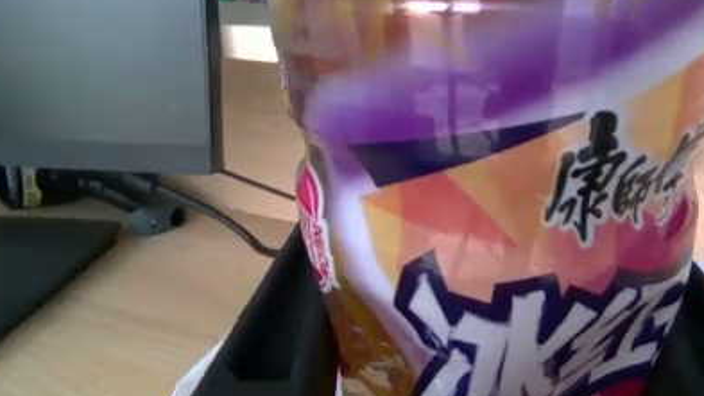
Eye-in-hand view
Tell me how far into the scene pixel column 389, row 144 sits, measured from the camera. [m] It's 0.063 m away.
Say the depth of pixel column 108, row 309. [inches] Approximately 15.5 in.
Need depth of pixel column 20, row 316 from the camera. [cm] The depth is 37.8 cm.
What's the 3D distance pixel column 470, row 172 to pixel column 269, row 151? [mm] It's about 392 mm.
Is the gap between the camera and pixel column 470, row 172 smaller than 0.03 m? No
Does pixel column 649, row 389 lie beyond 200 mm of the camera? No
